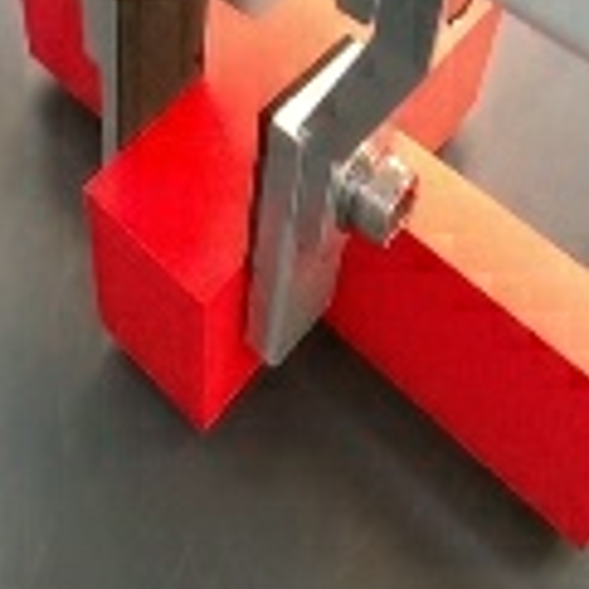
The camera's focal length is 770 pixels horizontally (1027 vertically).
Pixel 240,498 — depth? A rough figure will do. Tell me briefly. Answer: Somewhere near 0.15 meters.
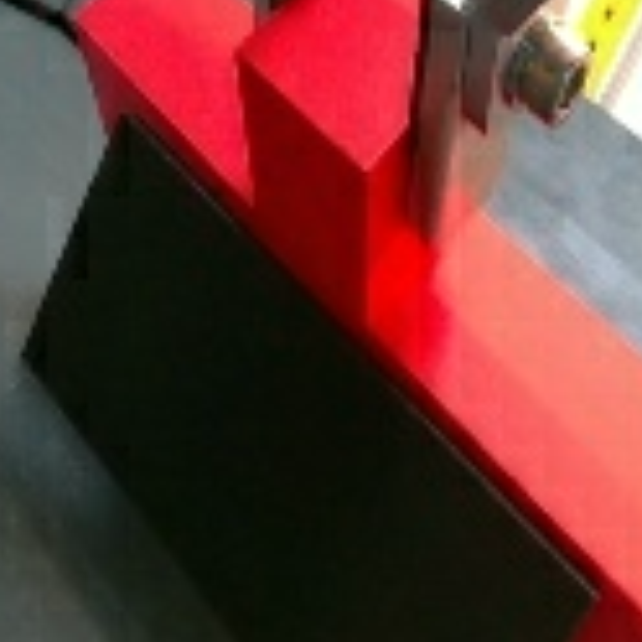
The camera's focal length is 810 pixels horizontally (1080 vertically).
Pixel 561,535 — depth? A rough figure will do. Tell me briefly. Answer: Somewhere near 0.14 meters.
